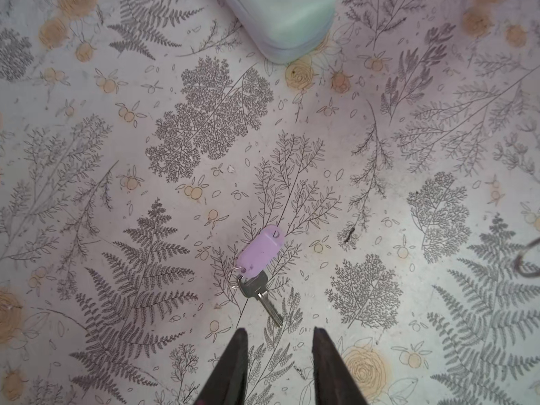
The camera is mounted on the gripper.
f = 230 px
<question>How much further along its pointing direction must the tool tip go to reach the level of the keys located at column 259, row 263?</question>
<answer>Still 9.5 cm.</answer>
<question>The keys located at column 259, row 263 - right of the hand or not? Reply YES or NO.</question>
<answer>NO.</answer>
